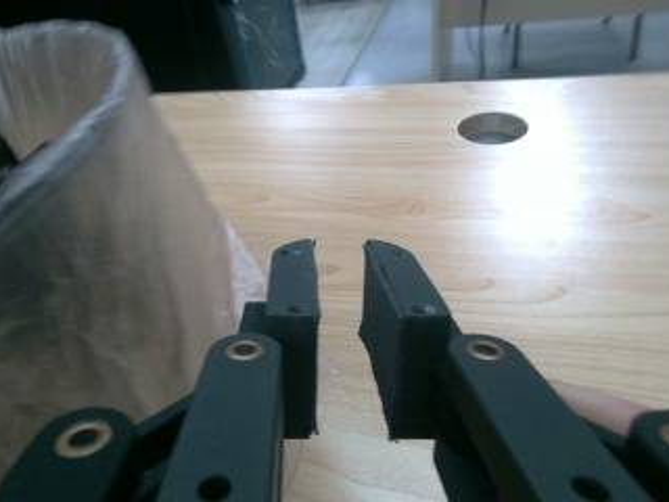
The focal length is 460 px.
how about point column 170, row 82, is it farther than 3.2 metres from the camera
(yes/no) no
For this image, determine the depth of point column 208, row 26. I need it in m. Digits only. 1.3
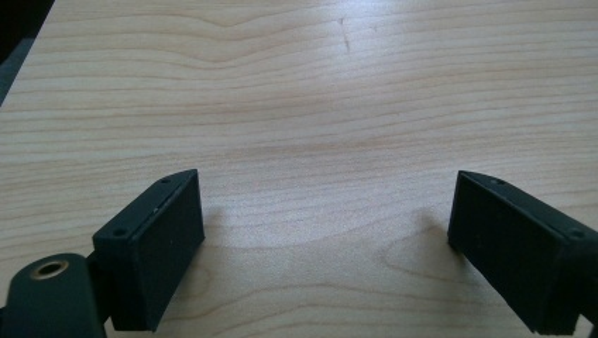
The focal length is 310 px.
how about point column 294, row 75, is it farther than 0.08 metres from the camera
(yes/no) yes
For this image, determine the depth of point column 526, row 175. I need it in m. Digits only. 0.1
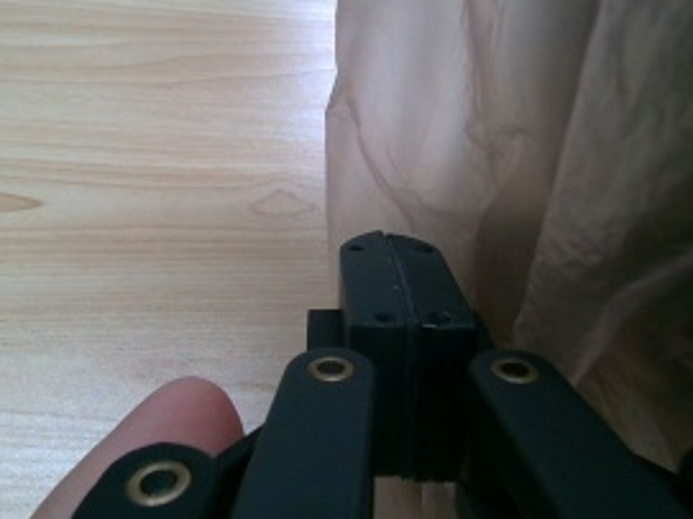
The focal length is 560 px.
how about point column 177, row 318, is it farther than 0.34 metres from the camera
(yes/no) no
